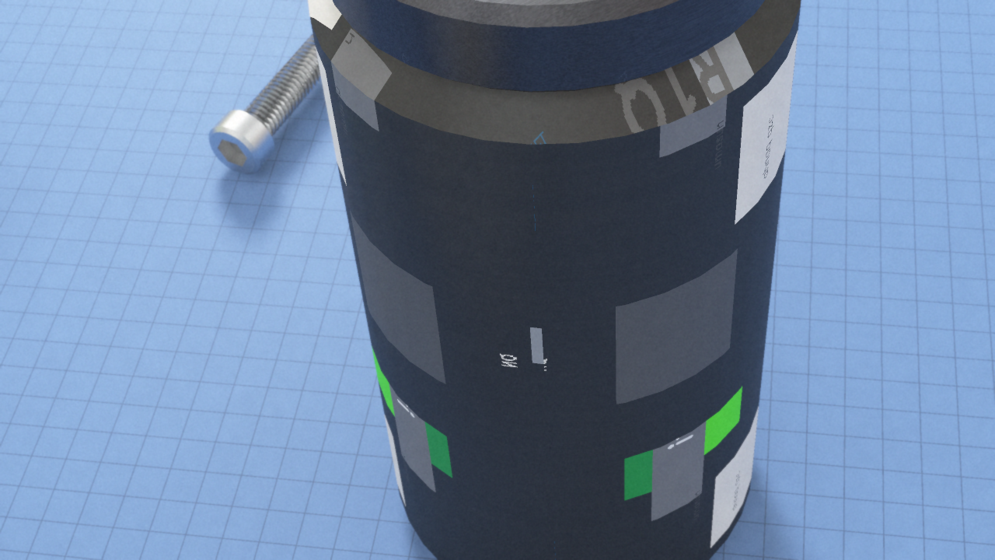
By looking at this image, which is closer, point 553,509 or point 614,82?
point 614,82

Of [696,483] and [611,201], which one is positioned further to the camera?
[696,483]

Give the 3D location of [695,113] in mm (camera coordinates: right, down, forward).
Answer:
(27, -23, 221)

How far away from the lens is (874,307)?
1.201 feet

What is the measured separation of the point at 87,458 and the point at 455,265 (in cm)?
14.4

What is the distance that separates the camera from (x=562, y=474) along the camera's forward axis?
0.909 feet

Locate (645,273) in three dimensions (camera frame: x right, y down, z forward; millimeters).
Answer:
(22, -1, 241)

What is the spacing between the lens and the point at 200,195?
0.403m

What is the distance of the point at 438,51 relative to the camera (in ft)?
0.703

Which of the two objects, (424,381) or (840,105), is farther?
(840,105)

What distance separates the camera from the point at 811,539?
327 mm

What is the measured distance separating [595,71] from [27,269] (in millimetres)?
220

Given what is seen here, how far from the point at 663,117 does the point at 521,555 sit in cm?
11.1

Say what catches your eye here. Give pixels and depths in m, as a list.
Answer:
- bolt [265, 113]: 0.405 m

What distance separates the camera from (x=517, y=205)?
22.8 centimetres

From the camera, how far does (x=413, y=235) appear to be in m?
0.243

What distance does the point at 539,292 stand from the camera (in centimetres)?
24.1

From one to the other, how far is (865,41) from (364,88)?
0.235 m
